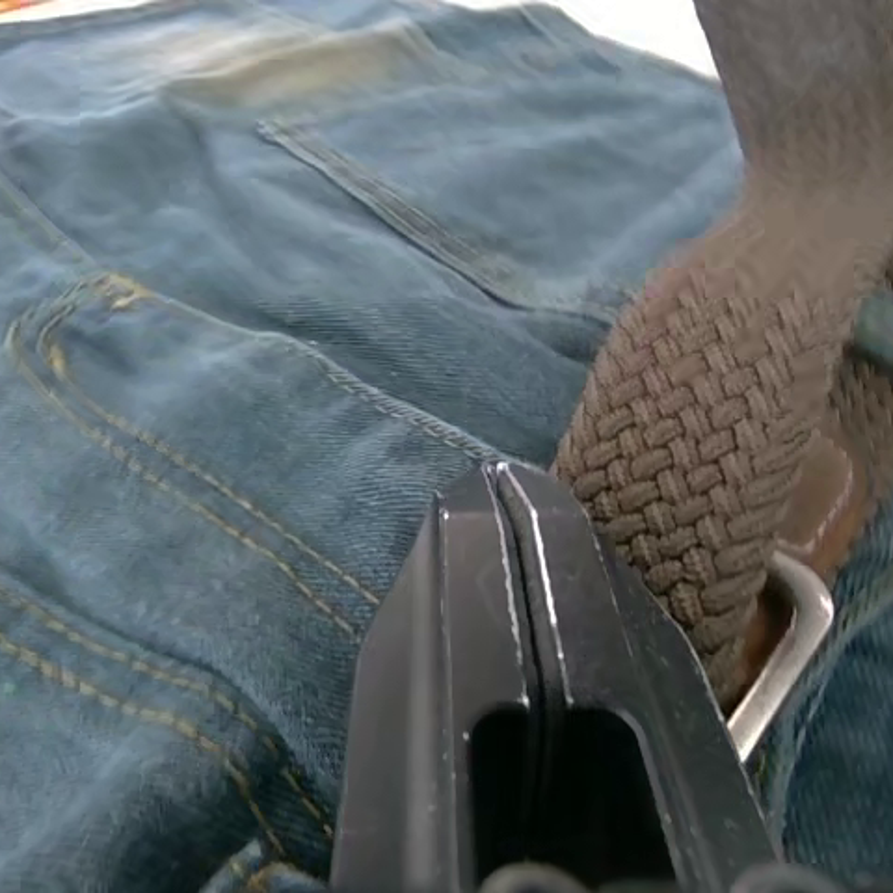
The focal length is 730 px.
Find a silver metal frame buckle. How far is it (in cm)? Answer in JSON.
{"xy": [812, 603], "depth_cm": 9.0}
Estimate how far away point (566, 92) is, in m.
0.282
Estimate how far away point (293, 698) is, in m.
0.096
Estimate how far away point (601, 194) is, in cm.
21.6
